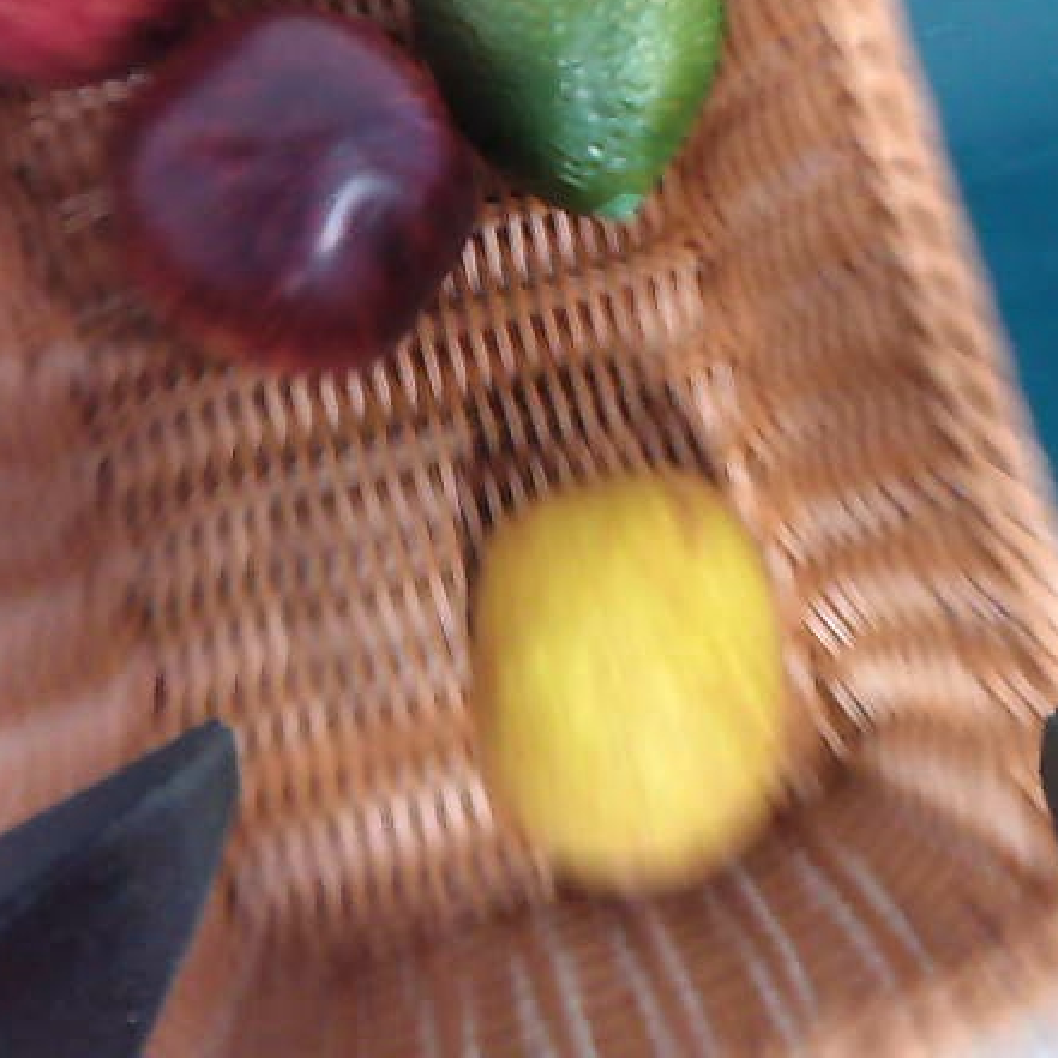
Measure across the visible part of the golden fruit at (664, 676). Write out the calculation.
Physical size ~ 5.5 cm
Opposite edges: (471, 701), (785, 662)
Size in pixels = sqrt((785 - 471)**2 + (701 - 662)**2) = 316 px
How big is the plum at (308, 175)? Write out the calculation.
Physical size ~ 5.8 cm
Opposite edges: (170, 324), (414, 62)
Size in pixels = sqrt((414 - 170)**2 + (324 - 62)**2) = 358 px
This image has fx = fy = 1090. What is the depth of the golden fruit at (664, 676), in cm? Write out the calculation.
Depth = focal length * physical size / size in pixels = 1090 * 5.5 / 316 = 19.0 cm
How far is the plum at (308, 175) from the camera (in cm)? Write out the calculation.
Depth = focal length * physical size / size in pixels = 1090 * 5.8 / 358 = 17.7 cm
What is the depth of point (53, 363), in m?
0.210
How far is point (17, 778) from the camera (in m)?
0.179
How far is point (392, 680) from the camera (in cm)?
21.7
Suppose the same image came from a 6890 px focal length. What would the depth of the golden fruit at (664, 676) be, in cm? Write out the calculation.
Depth = focal length * physical size / size in pixels = 6890 * 5.5 / 316 = 119.9 cm
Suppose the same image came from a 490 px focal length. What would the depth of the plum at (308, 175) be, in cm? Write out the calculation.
Depth = focal length * physical size / size in pixels = 490 * 5.8 / 358 = 7.9 cm
